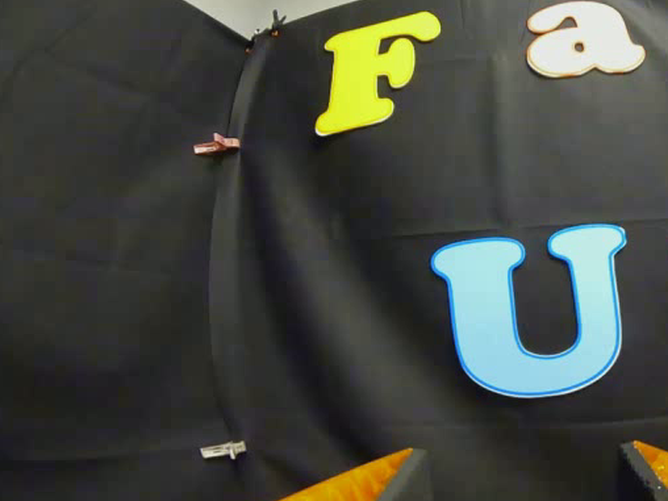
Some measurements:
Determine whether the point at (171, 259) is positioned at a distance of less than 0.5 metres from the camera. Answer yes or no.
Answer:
no
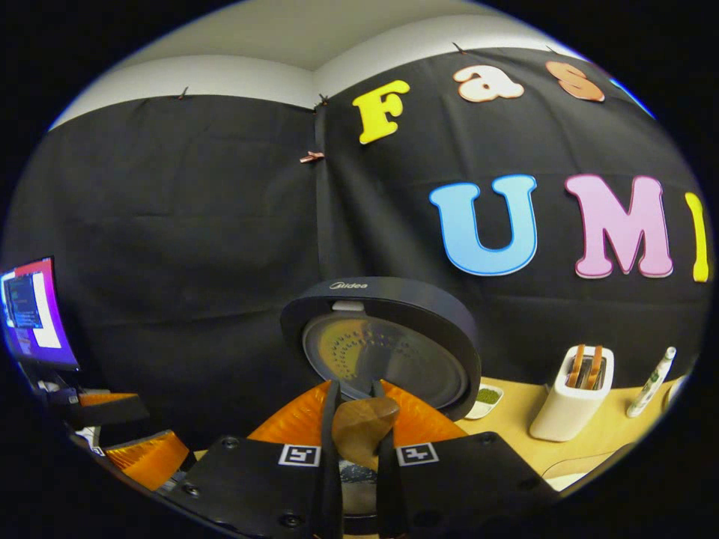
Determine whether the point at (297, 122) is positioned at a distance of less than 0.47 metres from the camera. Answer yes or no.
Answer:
no
